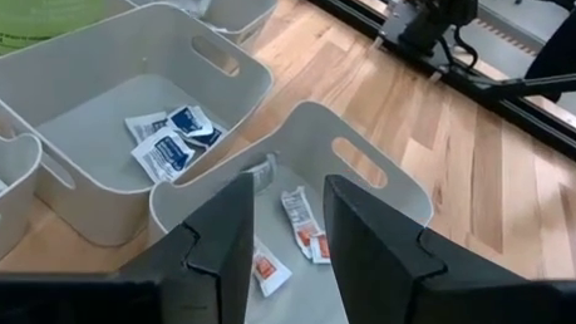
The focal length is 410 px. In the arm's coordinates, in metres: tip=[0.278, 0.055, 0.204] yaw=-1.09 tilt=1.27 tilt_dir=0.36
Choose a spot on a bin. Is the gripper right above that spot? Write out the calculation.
Bin: pixel (295, 319)
Spot straight below the gripper: below the image
Gap right in the image ≈ 0.096 m
Gap up in the image ≈ 0.070 m
Image right, in the arm's axes = (cos(yaw), sin(yaw)) = (cos(-1.09), sin(-1.09)) = (0.462, -0.887)
Image up, in the arm's axes = (-sin(yaw), cos(yaw)) = (0.887, 0.462)
Move = gap right * image right + gap up * image up = 0.096 * (0.462, -0.887) + 0.070 * (0.887, 0.462) = (0.106, -0.053) m
Target = tip + move = (0.278, 0.055) + (0.106, -0.053) = (0.384, 0.002) m
Distance to move = sqrt(0.106^2 + (-0.053)^2) = 0.119 m
Lined up (within 0.02 m)? 0.119 >= 0.02, so no
